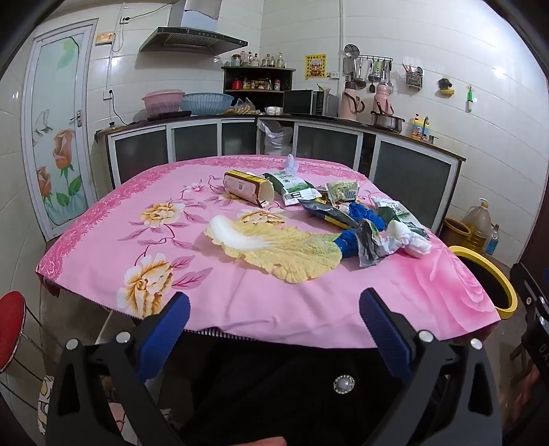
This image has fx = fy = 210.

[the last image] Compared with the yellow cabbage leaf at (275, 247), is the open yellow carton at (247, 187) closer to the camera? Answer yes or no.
no
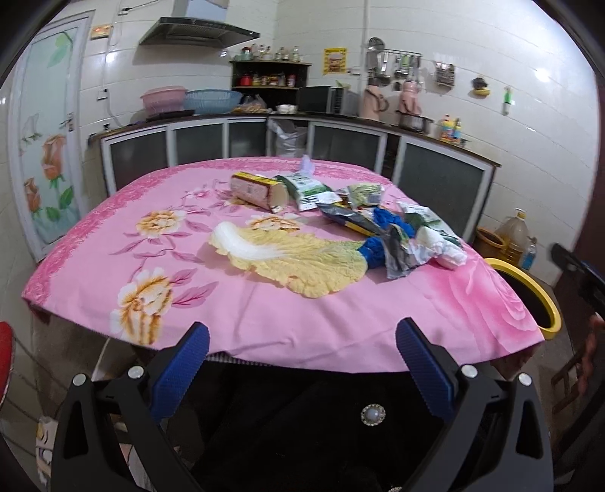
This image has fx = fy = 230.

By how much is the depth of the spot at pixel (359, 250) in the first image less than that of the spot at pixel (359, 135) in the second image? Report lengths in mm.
1160
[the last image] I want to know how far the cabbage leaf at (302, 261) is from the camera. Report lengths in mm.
266
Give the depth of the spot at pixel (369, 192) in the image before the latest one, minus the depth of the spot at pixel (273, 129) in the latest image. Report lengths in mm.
-1181
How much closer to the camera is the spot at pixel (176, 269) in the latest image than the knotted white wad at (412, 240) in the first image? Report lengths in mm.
45
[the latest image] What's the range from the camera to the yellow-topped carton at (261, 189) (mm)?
386
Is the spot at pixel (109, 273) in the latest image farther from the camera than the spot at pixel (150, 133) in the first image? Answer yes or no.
no
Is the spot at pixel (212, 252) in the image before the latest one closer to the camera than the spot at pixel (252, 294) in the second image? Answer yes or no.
no
